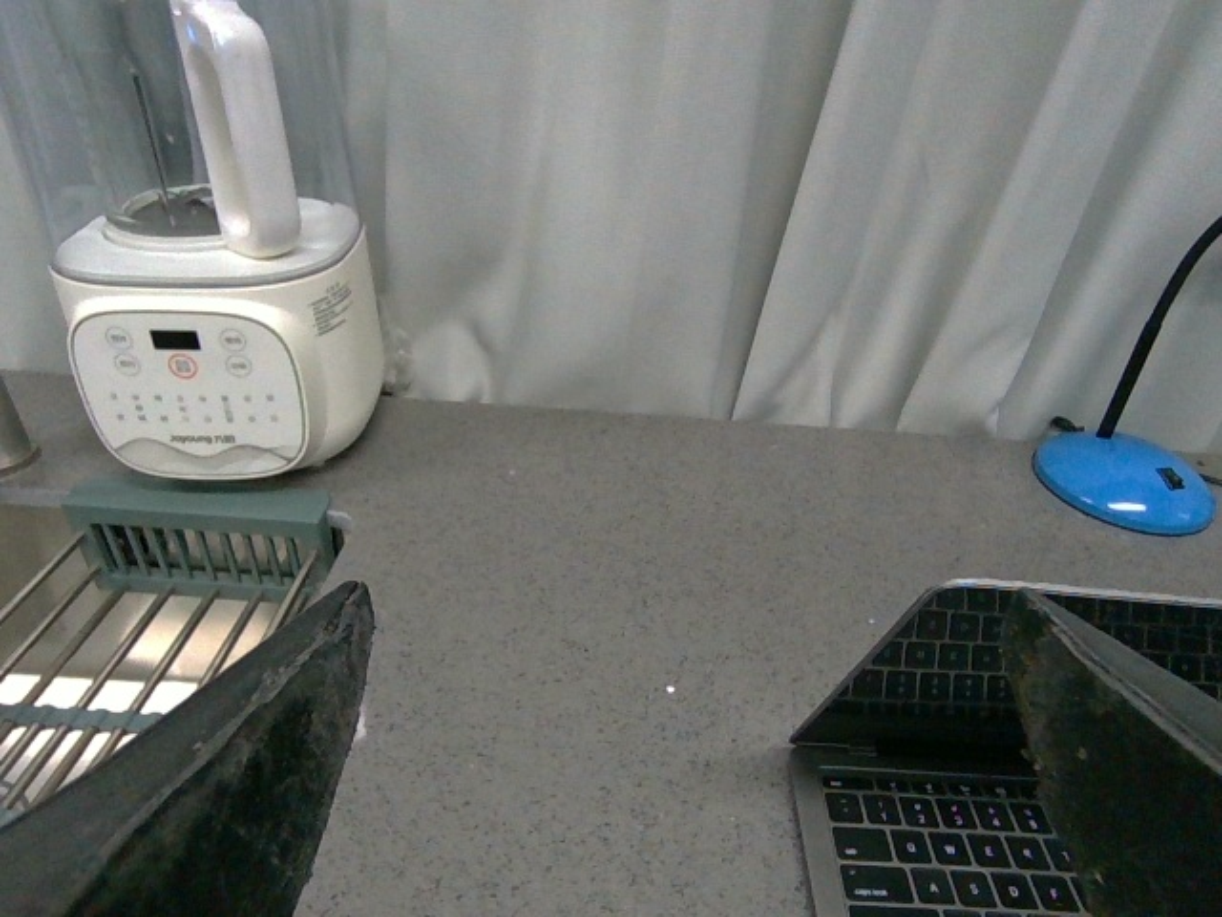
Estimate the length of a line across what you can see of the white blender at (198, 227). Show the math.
True size: about 20.8 cm
Edge pixels: (56, 252), (350, 201)
Apparent size = sqrt((350 - 56)^2 + (252 - 201)^2) = 298 px
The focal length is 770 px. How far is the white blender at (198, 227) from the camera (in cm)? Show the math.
Distance from the camera = focal length * true size / apparent size = 770 * 20.8 / 298 = 53.7 cm
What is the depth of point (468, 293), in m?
0.704
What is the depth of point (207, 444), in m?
0.543
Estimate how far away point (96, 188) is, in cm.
52.5
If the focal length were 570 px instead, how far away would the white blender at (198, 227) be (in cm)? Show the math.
Distance from the camera = focal length * true size / apparent size = 570 * 20.8 / 298 = 39.8 cm
